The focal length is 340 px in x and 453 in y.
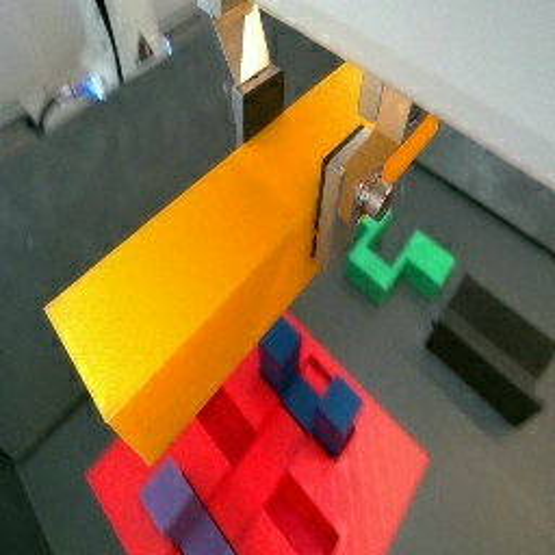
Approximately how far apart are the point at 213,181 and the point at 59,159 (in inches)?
12.96

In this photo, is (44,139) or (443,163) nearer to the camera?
(44,139)

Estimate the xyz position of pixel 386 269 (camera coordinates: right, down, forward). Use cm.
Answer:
(15.5, -1.0, 45.3)

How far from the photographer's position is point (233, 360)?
137mm

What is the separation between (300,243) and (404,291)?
0.379 m

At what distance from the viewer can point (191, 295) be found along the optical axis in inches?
4.48

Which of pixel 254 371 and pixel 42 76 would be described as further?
pixel 42 76

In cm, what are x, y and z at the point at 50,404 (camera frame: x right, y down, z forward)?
(-25.0, 10.6, 38.2)

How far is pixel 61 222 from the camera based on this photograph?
383 millimetres

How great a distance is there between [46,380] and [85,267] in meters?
0.104

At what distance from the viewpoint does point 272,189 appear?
0.454 feet

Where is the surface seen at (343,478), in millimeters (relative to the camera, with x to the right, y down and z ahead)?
(68, 139, 315)

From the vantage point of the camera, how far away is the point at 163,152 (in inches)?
17.49

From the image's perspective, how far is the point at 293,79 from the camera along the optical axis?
0.529 metres

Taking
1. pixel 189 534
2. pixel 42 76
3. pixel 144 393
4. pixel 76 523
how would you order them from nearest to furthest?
pixel 144 393 < pixel 189 534 < pixel 76 523 < pixel 42 76

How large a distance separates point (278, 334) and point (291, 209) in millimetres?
195

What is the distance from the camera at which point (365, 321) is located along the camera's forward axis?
453 mm

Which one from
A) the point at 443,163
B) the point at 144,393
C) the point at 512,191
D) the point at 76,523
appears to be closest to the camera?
the point at 144,393

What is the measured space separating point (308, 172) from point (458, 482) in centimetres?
34.9

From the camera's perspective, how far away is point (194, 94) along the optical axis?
0.464 metres

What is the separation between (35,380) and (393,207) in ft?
1.708

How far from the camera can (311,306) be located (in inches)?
18.24

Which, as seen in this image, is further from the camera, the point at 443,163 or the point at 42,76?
the point at 42,76
